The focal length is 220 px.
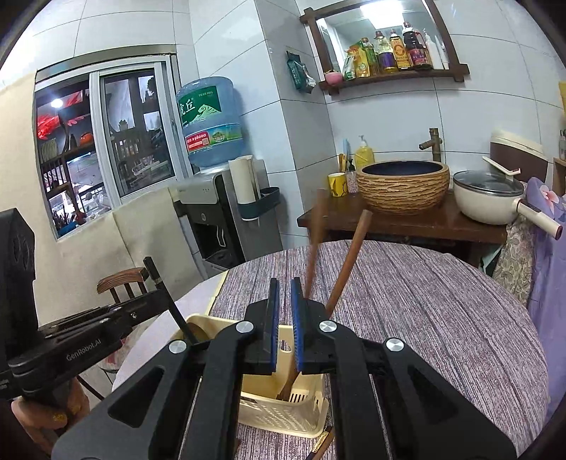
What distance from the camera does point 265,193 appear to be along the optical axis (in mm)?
881

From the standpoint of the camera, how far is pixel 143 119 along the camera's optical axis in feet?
2.701

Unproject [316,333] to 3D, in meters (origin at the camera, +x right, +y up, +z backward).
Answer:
(0.013, -0.040, -0.076)

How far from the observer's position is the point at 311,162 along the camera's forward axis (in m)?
0.932

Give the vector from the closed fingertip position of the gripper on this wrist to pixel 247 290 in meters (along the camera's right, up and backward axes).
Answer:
(-0.082, -0.105, -0.348)

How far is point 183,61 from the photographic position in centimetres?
82.9

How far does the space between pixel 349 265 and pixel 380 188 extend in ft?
1.947

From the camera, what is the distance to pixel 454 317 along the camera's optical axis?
0.850 ft

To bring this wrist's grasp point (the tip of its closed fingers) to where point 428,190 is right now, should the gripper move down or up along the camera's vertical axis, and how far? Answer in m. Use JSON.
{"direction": "up", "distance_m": 0.157}

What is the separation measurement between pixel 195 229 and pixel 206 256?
0.509 feet

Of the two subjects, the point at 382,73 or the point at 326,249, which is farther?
the point at 382,73

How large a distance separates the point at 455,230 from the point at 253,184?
0.692 m

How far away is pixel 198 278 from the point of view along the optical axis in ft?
3.500

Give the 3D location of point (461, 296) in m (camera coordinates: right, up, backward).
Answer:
(0.331, -0.127, -0.288)

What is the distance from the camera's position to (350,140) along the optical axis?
103.1cm

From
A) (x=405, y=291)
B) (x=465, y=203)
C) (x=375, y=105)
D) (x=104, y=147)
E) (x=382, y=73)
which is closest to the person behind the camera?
(x=405, y=291)

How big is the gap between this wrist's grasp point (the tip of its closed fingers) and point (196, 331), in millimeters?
134

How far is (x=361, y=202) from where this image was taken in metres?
0.861

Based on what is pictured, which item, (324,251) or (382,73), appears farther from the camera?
(382,73)

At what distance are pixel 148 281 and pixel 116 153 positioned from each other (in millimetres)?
613

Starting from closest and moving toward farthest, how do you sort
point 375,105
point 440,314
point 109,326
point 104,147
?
point 109,326 → point 440,314 → point 104,147 → point 375,105

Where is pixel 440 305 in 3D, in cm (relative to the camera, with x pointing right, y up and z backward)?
(27.8, -13.7, -29.4)

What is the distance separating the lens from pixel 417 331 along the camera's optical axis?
26.8 centimetres

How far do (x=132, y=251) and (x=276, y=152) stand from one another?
0.762 meters

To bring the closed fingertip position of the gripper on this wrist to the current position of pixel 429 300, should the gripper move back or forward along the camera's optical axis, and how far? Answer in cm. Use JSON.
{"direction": "forward", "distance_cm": 18.6}

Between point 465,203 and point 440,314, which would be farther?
point 465,203

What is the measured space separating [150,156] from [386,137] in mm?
1158
